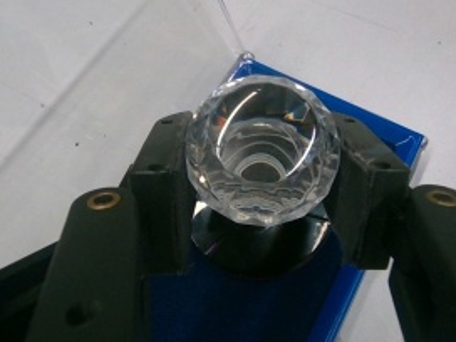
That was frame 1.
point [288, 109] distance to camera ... 8.2 cm
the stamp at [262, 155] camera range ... 8.1 cm
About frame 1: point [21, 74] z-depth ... 18.7 cm
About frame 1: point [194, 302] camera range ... 12.6 cm
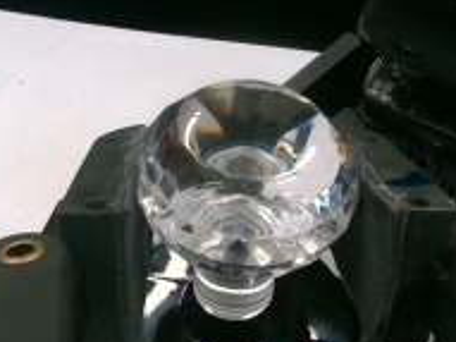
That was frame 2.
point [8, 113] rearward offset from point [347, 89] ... 21.8 cm
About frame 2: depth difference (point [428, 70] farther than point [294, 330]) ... 3.9 cm
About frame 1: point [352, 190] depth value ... 8.0 cm
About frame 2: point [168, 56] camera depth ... 46.7 cm
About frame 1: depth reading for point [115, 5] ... 20.0 cm
